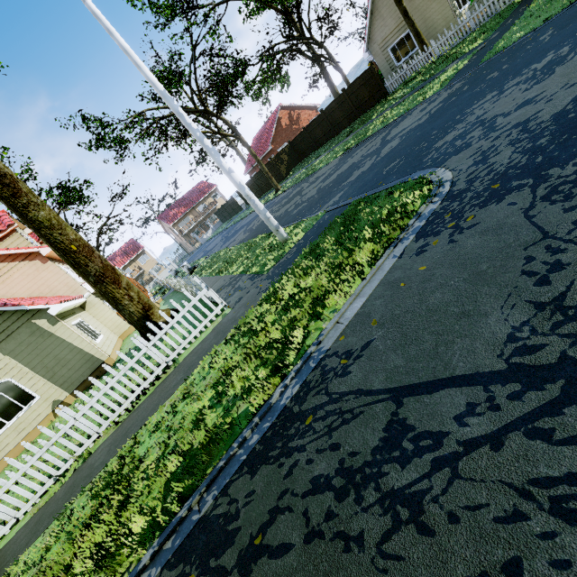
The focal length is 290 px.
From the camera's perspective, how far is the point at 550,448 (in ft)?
4.98

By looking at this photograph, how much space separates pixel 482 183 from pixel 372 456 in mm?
3788

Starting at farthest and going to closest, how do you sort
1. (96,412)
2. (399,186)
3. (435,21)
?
(435,21), (96,412), (399,186)

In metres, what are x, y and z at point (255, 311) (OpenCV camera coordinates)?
(-0.66, 0.46, 5.82)

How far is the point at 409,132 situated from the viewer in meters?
9.05

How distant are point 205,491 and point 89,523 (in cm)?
230

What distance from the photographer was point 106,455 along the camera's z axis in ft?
17.8

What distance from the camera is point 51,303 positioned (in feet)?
38.6

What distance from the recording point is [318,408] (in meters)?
2.84

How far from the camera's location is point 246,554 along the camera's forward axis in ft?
7.27

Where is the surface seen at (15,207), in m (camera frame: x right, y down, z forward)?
(-8.35, -2.47, 8.84)

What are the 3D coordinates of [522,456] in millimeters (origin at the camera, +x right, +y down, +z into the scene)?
(1270, 913, 1566)

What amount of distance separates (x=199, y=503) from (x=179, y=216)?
206 ft

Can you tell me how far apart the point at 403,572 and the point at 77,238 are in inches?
460

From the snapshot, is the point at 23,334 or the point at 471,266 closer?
the point at 471,266

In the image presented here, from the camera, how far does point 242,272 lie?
32.3 feet

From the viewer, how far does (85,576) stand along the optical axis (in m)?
3.25

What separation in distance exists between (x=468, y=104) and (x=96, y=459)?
11.4m

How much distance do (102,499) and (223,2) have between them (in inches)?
1739

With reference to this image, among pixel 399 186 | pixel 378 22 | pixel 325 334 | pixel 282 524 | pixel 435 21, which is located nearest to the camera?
pixel 282 524

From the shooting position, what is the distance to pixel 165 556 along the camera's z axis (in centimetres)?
277

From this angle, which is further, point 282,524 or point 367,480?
point 282,524

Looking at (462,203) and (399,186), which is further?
(399,186)
